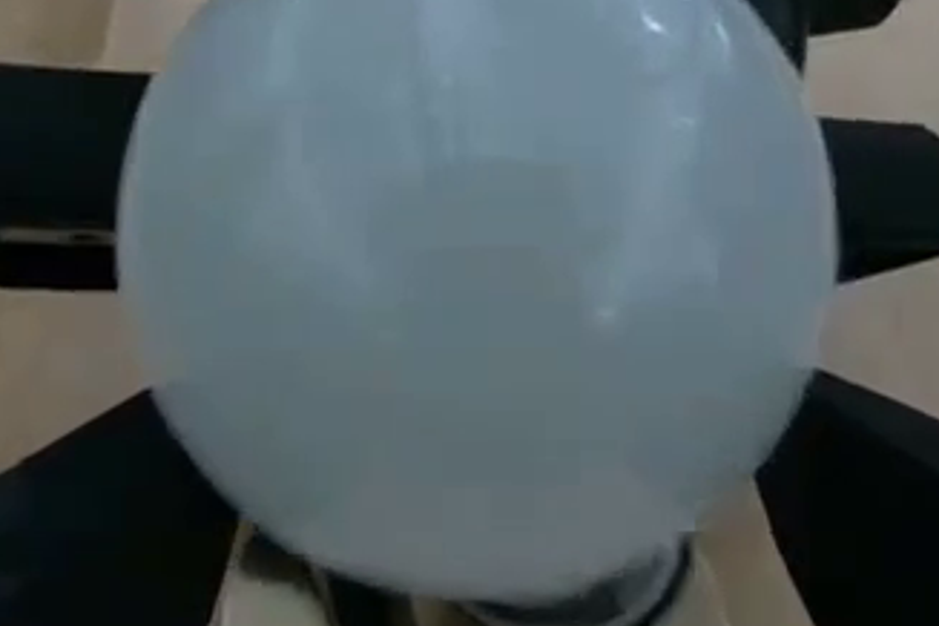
Quick one: depth of the lightbulb? Measure in mm.
=> Approx. 69 mm
How much should the hand move in the plane at right angles to the fingers to point right at the lightbulb? Measure in mm.
=> 5 mm left, 31 mm up
